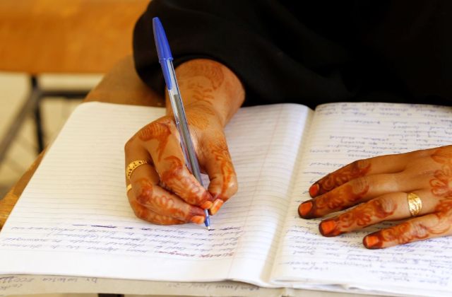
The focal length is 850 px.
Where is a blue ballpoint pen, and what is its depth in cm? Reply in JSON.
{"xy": [176, 102], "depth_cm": 55.5}
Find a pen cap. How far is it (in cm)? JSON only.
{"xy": [162, 50], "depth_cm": 54.8}
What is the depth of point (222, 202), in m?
0.548
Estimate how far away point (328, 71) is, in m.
0.690
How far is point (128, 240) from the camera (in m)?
0.535
